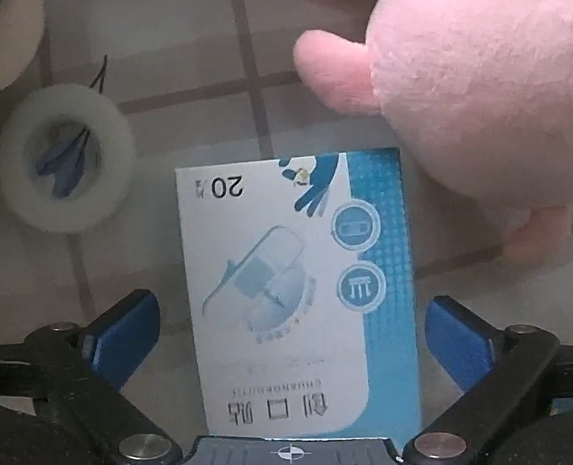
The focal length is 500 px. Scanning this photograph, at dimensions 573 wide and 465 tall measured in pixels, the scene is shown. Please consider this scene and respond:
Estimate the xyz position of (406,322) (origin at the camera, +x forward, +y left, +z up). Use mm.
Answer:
(122, -30, -23)

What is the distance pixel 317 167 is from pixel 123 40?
0.082 meters

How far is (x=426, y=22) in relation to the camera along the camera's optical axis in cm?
11.4

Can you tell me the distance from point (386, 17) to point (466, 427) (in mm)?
102

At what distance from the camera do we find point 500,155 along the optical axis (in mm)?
118

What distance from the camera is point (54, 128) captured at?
0.149m

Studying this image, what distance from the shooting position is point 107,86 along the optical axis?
0.152 meters

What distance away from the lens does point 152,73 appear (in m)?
0.154

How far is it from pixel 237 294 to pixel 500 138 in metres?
0.076

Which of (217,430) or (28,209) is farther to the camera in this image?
(28,209)

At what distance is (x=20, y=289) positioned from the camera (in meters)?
0.151

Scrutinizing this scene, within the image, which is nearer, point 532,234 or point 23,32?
point 23,32

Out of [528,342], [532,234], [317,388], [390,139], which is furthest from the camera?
[390,139]

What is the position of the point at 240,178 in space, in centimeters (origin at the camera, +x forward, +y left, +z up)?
(12.5, 1.2, 1.3)

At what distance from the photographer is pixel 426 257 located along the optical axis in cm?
17.0

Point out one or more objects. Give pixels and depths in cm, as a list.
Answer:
- flat blue-and-white box (299, 297): 12.3 cm
- checked cloth (186, 66): 15.5 cm

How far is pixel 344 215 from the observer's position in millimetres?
125
